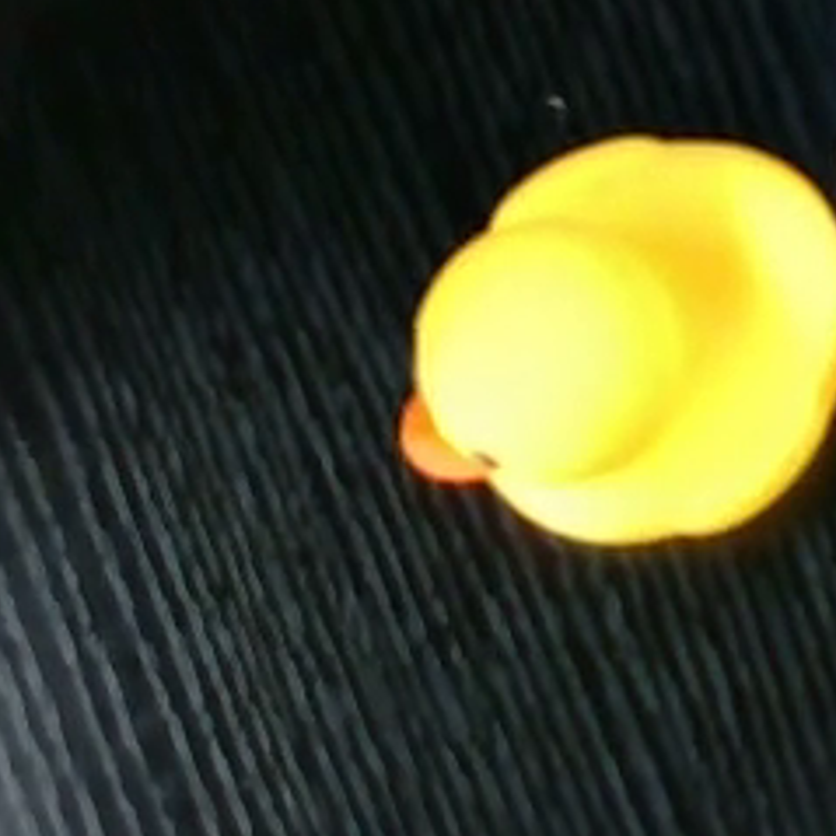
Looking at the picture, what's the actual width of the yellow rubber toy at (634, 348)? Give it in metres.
Probably around 0.049 metres.
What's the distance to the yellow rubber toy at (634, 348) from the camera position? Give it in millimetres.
Looks like 233 millimetres.
